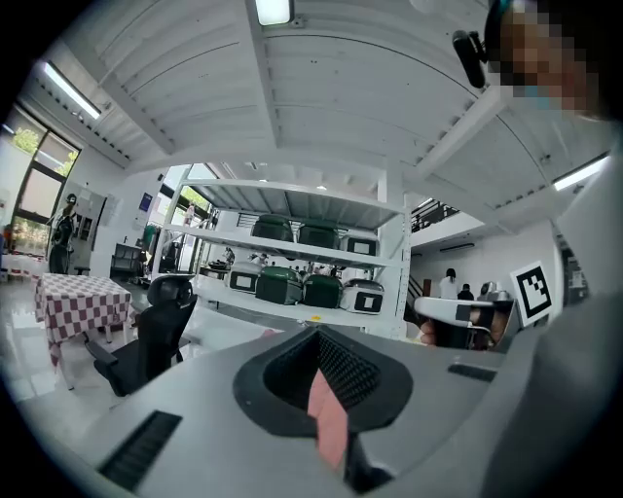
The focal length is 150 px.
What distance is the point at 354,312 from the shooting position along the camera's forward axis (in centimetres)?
102.6

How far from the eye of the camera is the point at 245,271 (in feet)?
3.613

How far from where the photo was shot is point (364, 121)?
119.3cm

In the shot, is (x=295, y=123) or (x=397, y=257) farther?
(x=295, y=123)

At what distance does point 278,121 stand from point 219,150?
94.0 cm

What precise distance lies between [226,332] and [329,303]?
0.900 m

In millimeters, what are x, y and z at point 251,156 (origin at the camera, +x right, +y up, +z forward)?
(-797, 1209, 1605)

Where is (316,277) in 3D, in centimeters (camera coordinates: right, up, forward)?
(2.1, -20.8, 110.7)

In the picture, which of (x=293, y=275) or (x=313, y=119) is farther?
(x=313, y=119)

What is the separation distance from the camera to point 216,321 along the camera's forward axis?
1171mm

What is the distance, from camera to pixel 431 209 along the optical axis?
381.2 cm

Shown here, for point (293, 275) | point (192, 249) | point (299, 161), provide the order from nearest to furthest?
1. point (293, 275)
2. point (299, 161)
3. point (192, 249)

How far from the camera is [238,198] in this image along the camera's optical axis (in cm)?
127.6

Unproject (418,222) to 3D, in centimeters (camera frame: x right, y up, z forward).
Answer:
(360.9, 98.7, 444.5)

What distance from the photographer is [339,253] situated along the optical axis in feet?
3.009

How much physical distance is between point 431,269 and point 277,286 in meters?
4.933

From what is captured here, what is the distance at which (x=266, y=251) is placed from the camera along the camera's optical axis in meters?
1.433

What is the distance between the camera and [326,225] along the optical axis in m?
1.048

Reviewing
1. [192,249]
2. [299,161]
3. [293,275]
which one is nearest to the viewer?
[293,275]

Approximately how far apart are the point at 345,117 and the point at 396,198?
1.046 m

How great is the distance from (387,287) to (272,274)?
107.6cm

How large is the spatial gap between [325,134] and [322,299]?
1.785 meters

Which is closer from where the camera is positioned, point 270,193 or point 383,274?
point 270,193
